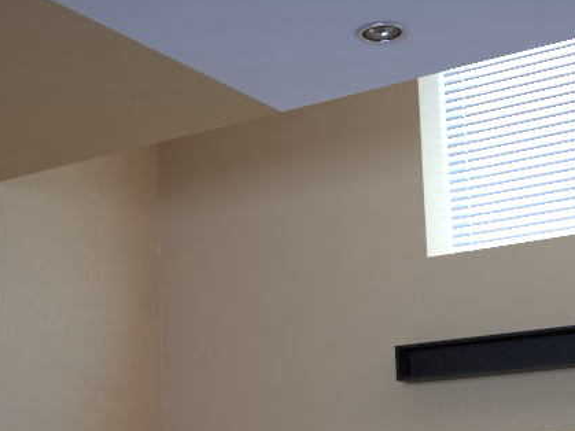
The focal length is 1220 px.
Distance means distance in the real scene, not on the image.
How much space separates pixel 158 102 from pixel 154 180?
2.76 meters

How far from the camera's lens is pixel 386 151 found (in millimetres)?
7906

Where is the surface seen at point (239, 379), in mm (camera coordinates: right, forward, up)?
(-325, 8169, -1107)

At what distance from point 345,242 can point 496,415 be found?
1533 millimetres

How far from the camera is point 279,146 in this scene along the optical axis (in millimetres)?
8354

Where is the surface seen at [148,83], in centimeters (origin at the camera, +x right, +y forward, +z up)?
(-66, 586, 62)

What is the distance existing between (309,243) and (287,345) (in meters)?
0.69

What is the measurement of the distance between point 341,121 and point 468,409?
2.11m

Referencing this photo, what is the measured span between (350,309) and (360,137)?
3.68 feet

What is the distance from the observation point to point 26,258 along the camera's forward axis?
24.8 ft

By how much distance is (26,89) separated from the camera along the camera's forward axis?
5871 mm

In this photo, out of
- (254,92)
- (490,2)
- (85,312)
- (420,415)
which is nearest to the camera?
(490,2)

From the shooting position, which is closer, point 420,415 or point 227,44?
point 227,44

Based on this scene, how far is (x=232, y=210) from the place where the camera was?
8.47 meters

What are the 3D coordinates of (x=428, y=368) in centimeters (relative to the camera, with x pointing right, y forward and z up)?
(86, 742, -93)

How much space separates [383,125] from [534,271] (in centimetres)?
143

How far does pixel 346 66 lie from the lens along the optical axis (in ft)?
18.9

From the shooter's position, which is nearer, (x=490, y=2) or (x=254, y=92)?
(x=490, y=2)

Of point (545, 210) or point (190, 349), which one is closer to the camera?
point (545, 210)

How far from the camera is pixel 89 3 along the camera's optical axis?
497 cm

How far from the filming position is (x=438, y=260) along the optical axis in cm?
756

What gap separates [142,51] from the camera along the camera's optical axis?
5.48 meters

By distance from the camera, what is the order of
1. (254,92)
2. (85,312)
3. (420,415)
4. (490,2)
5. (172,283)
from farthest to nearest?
(172,283), (85,312), (420,415), (254,92), (490,2)
